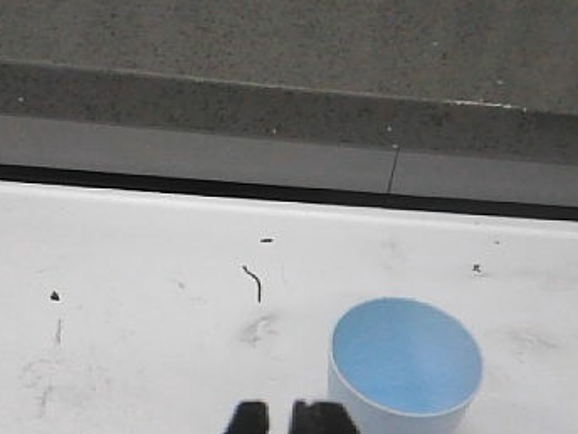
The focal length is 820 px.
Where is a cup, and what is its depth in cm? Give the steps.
Position in the image: (407, 367)
Opposite edges: (353, 306), (451, 431)
Size in pixels = sqrt((451 - 353)^2 + (431 - 306)^2) = 159 px
Real size: about 7.9 cm
Distance = focal length * real size / size in pixels = 820 * 7.9 / 159 = 40.7 cm
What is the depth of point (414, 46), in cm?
59.7
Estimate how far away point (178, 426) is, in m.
0.449
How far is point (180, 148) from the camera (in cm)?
57.8
